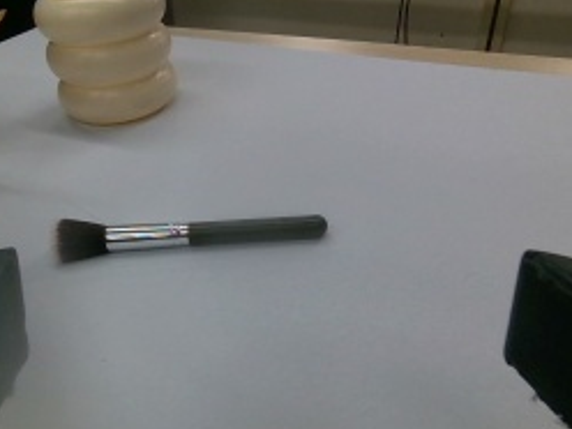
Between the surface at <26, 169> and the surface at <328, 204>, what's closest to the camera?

surface at <328, 204>

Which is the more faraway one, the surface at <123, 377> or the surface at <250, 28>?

surface at <250, 28>

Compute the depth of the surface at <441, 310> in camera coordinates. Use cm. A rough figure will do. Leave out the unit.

23

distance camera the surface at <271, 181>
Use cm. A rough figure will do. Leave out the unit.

32

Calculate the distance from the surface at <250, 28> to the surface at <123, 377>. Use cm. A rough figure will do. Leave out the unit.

162

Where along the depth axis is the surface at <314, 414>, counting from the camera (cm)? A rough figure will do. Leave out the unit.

19

